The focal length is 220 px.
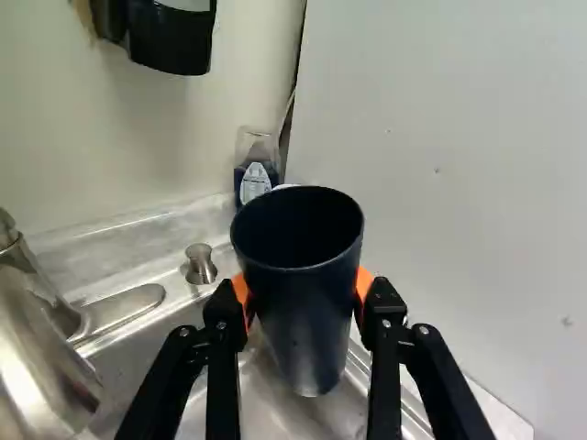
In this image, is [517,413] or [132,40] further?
[517,413]

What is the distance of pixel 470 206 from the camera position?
0.270m

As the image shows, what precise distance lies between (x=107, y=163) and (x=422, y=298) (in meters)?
0.522

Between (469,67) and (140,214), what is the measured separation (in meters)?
0.507

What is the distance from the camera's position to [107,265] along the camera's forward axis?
1.181 ft

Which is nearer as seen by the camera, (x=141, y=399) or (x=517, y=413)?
(x=141, y=399)

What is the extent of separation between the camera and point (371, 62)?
0.994 feet

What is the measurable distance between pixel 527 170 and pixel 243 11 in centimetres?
44.5

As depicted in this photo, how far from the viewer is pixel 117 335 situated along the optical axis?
0.300m

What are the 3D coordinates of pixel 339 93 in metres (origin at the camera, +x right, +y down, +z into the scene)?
(0.061, -0.216, 0.348)

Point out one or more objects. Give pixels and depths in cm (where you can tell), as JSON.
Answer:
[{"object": "soap bottle", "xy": [255, 170], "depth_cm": 41.5}, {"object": "cup", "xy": [307, 315]}]

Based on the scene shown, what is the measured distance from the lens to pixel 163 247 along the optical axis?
1.357 ft

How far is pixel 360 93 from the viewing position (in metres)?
0.325

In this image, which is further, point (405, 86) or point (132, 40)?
point (405, 86)

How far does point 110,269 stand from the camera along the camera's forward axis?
1.197ft

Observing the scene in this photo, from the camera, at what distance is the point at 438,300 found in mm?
331

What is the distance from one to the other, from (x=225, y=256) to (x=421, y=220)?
0.372 m

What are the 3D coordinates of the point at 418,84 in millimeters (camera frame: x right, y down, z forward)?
(146, -180, 272)
